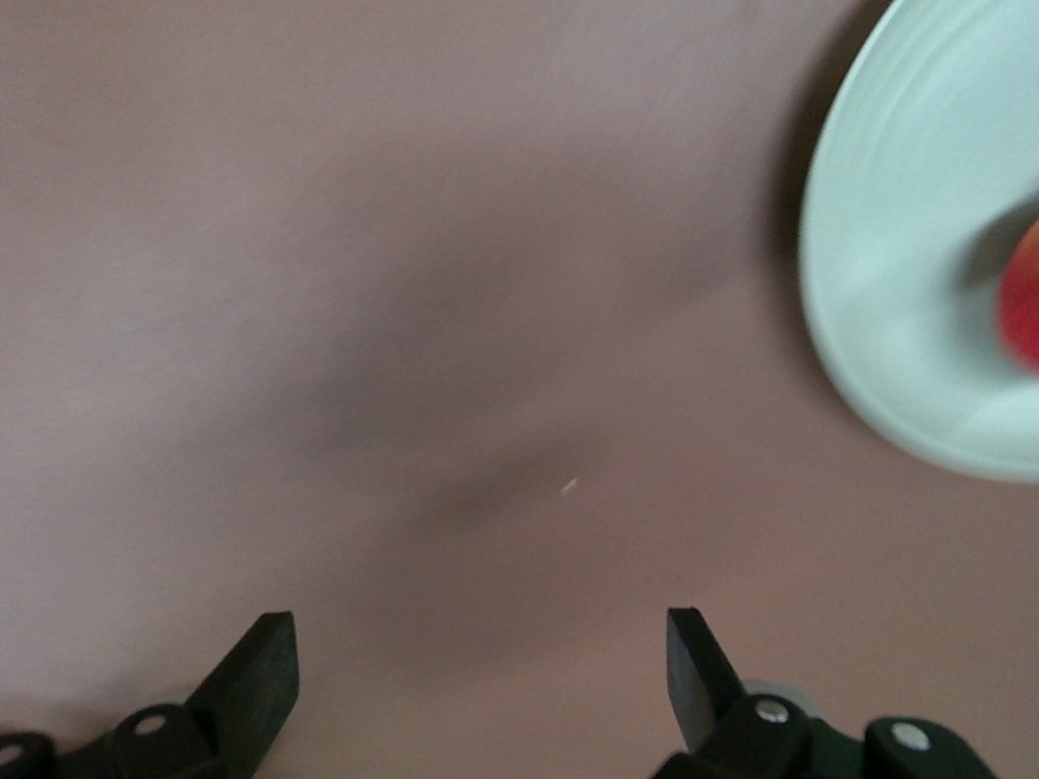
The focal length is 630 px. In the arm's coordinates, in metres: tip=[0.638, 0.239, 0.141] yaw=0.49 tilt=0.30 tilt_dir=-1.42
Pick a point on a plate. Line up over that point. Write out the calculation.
Plate: pixel (921, 195)
Where the gripper would land: (529, 398)
Offset right in the image ≈ 0.157 m
Offset up in the image ≈ 0.093 m
Image right, in the arm's axes = (cos(yaw), sin(yaw)) = (cos(0.49), sin(0.49)) = (0.882, 0.471)
Image up, in the arm's axes = (-sin(yaw), cos(yaw)) = (-0.471, 0.882)
Move = offset right × image right + offset up × image up = 0.157 × (0.882, 0.471) + 0.093 × (-0.471, 0.882) = (0.095, 0.156) m
Target = tip + move = (0.638, 0.239) + (0.095, 0.156) = (0.733, 0.395) m
Distance to move = √(0.095² + 0.156²) = 0.183 m
Lined up to begin with (within 0.02 m)? 0.183 ≥ 0.02, so no
